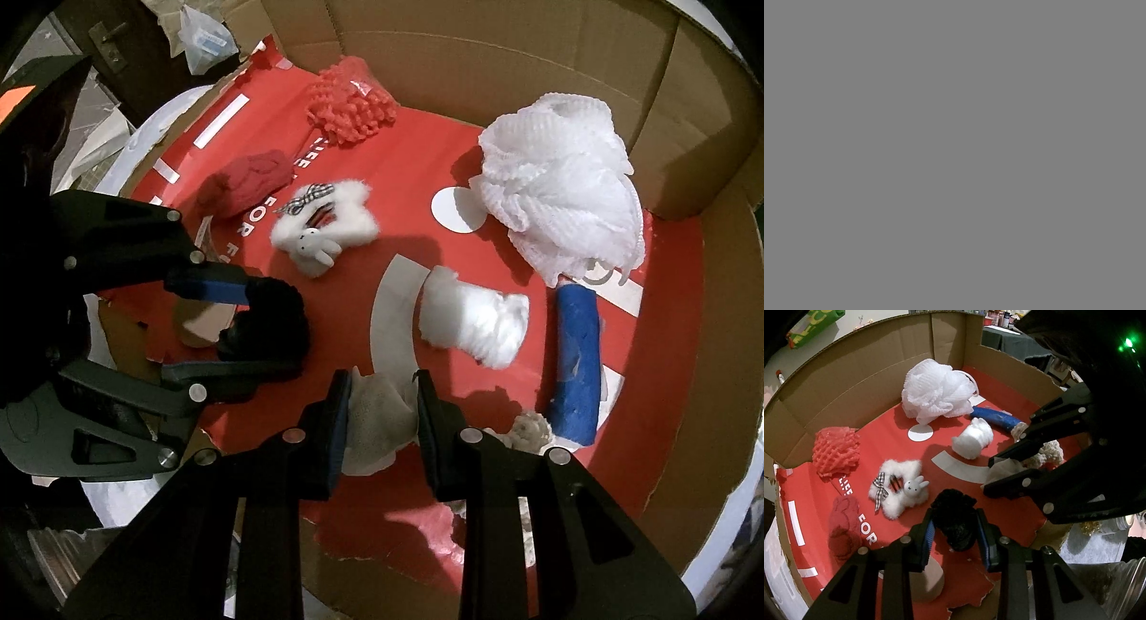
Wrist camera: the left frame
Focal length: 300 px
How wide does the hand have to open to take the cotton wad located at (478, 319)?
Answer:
2.8 cm, roughly.
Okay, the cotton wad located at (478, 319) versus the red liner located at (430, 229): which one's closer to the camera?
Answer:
The cotton wad, it seems.
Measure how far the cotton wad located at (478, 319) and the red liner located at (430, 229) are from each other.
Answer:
Best guess: 6.1 cm.
